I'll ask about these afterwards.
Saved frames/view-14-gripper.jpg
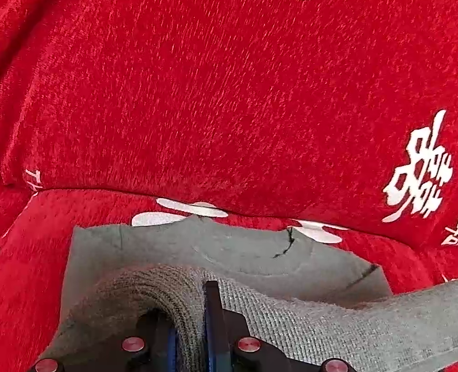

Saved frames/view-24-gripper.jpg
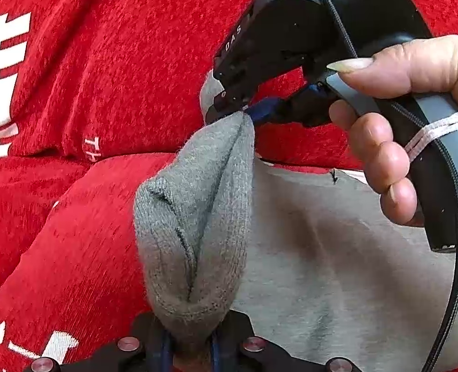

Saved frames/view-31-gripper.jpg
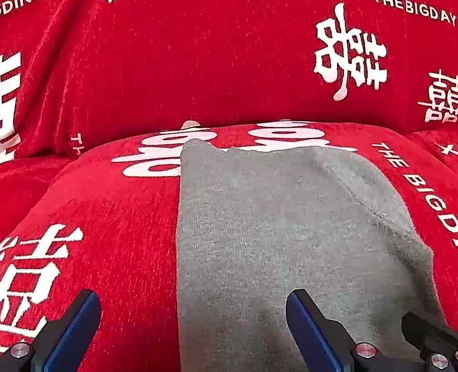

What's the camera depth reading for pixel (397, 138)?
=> 50.8 cm.
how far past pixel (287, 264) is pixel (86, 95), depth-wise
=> 31.1 cm.
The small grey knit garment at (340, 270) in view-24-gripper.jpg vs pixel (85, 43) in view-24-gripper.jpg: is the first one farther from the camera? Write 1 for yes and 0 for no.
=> 0
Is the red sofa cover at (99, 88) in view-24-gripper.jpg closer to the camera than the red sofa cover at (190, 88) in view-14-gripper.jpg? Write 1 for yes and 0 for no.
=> 0
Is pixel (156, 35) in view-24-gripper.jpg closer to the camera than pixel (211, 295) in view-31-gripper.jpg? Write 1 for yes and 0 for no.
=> 0
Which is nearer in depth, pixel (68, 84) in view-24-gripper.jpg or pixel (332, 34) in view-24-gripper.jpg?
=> Pixel (332, 34) in view-24-gripper.jpg.
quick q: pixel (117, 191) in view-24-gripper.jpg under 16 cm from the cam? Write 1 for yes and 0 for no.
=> 0
